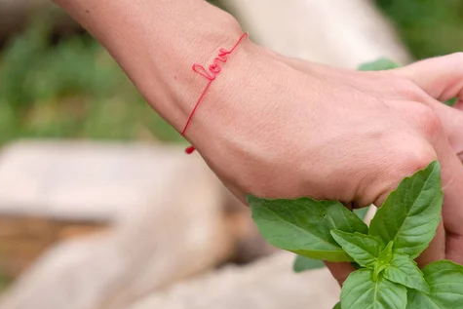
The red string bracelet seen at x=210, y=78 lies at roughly 19 in from the camera.
